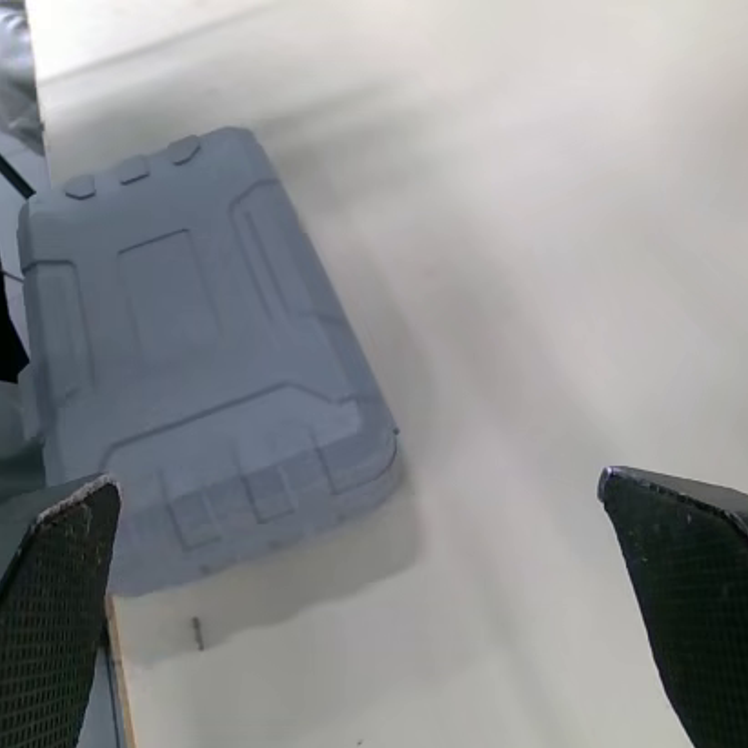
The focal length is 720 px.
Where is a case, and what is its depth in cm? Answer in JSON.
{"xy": [199, 364], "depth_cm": 24.5}
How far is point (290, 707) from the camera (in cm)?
22.3
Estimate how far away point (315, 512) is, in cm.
23.7
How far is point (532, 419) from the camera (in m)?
0.250
